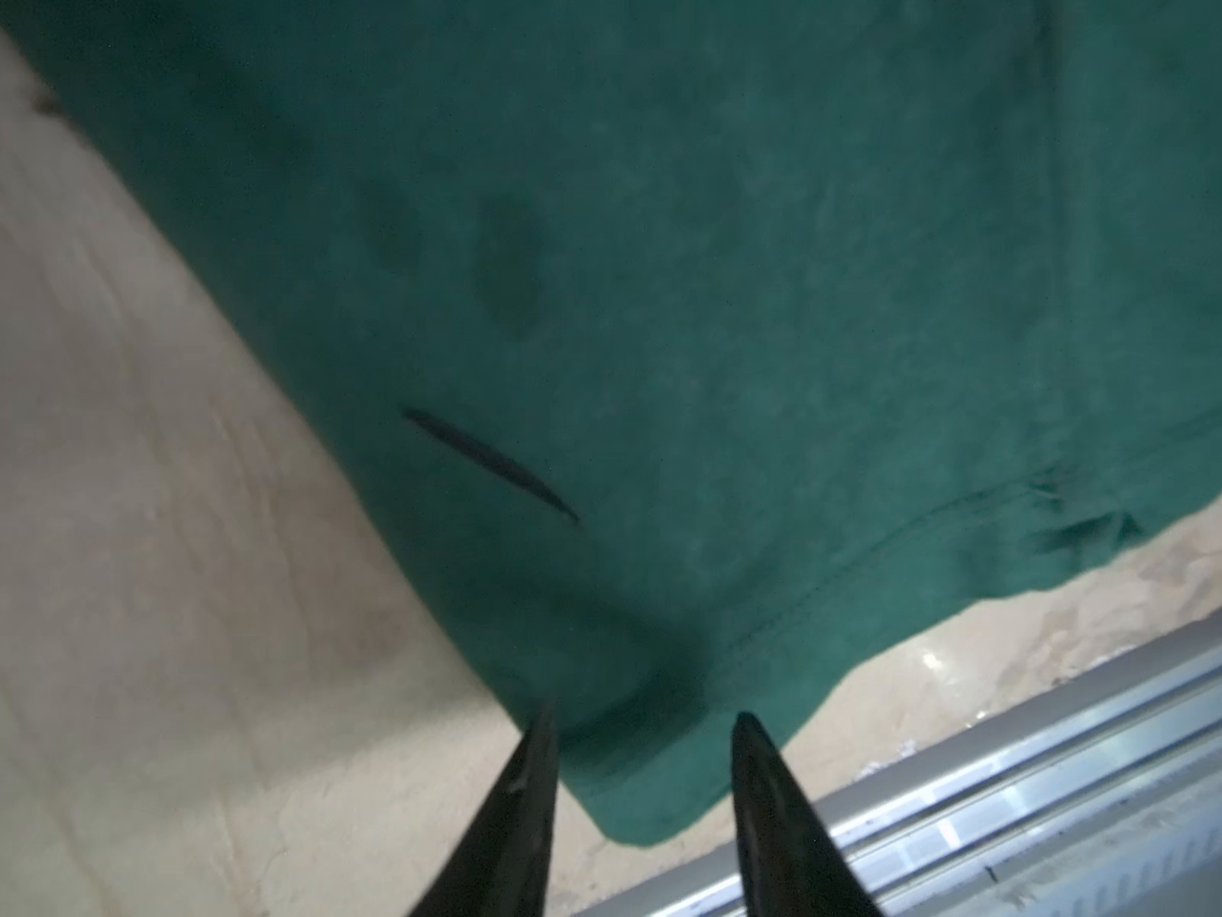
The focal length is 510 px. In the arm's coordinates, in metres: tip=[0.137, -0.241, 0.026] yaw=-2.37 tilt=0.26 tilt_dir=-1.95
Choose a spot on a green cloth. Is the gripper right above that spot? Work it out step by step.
Green cloth: at (883, 291)
Where the gripper would land: (626, 682)
Gap right in the picture ≈ 0.045 m
Gap up in the picture ≈ 0.072 m
Picture right, in the arm's axes = (cos(yaw), sin(yaw)) = (cos(-2.37), sin(-2.37)) = (-0.717, -0.697)
Picture up, in the arm's axes = (-sin(yaw), cos(yaw)) = (0.697, -0.717)
Move = gap right × picture right + gap up × picture up = 0.045 × (-0.717, -0.697) + 0.072 × (0.697, -0.717) = (0.018, -0.083) m
Goal = tip + move = (0.137, -0.241) + (0.018, -0.083) = (0.155, -0.324) m
Length of the move = √(0.018² + (-0.083)²) = 0.085 m
Lined up (within 0.02 m)? 0.085 ≥ 0.02, so no
